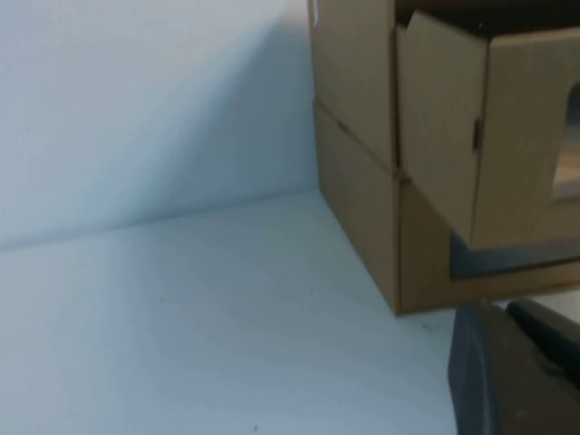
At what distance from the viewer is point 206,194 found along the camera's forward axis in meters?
0.625

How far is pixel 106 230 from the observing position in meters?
0.617

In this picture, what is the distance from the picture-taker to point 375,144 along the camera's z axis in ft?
1.323

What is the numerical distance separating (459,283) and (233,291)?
190mm

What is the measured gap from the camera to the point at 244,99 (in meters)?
0.586

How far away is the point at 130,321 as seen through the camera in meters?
0.456

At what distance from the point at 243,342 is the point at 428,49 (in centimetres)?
24.5

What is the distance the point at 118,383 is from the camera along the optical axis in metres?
0.387

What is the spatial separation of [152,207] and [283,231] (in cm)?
15.3

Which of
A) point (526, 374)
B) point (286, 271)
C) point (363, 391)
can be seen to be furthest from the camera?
point (286, 271)

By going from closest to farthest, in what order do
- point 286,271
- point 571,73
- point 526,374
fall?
point 526,374, point 571,73, point 286,271

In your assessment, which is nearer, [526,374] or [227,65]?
[526,374]

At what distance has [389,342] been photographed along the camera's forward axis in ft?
1.325

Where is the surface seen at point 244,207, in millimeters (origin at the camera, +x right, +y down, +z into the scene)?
(-47, -19, 648)

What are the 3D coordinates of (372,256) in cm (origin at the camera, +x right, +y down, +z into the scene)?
(7.4, 2.7, 46.2)

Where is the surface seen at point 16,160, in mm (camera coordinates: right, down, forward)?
(-270, -64, 561)

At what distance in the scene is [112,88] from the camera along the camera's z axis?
1.805ft

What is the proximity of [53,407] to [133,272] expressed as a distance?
176mm

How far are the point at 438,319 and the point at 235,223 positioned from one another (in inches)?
10.46

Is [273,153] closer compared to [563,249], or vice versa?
[563,249]

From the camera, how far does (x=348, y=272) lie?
497mm

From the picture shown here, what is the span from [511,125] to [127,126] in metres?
0.415

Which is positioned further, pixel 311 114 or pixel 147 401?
pixel 311 114
